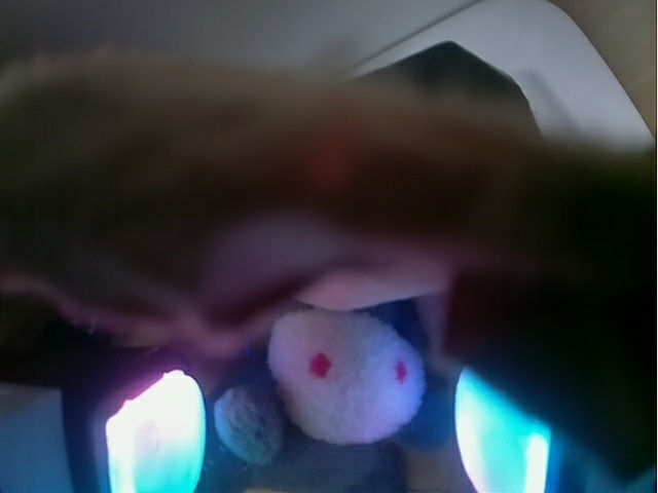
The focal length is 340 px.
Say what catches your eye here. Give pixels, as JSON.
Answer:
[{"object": "brown paper", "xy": [256, 174]}, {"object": "gray limb", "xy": [250, 423]}]

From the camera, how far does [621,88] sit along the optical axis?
0.111m

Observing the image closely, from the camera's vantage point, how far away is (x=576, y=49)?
11.3 cm

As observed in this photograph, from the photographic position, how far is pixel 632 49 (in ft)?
0.326

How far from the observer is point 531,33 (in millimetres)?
115

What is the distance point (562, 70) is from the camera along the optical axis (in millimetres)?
114

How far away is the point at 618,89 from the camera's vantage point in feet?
0.365
